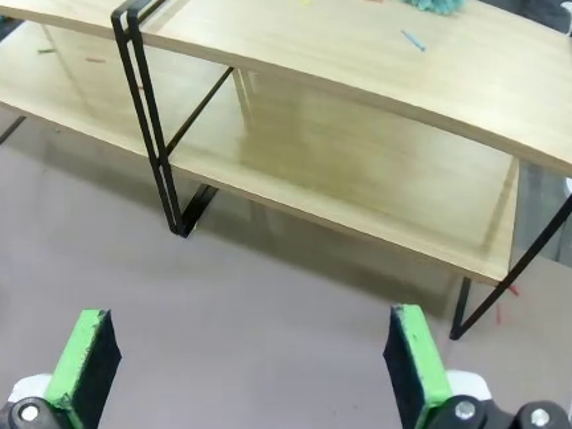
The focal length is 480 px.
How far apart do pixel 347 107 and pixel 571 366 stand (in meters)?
0.47

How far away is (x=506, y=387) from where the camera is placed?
555 mm

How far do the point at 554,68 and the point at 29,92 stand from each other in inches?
25.65

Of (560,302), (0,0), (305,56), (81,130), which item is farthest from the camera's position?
(560,302)

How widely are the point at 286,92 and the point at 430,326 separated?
0.36 meters

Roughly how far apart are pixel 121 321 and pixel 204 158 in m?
0.24

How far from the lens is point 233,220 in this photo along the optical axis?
0.68 m

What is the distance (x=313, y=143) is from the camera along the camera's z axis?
0.56 meters

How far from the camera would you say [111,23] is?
14.72 inches

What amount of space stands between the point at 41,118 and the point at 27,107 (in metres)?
0.04

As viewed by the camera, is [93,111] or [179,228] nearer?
[93,111]

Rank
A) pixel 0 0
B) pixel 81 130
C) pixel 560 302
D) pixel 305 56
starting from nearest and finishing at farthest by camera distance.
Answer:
1. pixel 305 56
2. pixel 0 0
3. pixel 81 130
4. pixel 560 302

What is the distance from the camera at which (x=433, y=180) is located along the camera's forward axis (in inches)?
20.95

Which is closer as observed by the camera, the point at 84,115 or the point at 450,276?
the point at 84,115

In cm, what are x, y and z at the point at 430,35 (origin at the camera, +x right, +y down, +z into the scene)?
(13.2, -15.8, 39.6)

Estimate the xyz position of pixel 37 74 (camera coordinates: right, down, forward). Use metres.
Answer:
(-0.364, -0.205, 0.620)

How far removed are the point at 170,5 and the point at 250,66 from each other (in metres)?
0.11

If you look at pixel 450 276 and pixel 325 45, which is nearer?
pixel 325 45

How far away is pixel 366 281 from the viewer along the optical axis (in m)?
0.64

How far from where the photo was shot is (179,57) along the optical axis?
64.6cm

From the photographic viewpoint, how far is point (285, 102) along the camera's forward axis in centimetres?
59.8

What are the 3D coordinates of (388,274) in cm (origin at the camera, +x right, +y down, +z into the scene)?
(14.1, 8.3, 64.4)

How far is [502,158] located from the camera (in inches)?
21.85
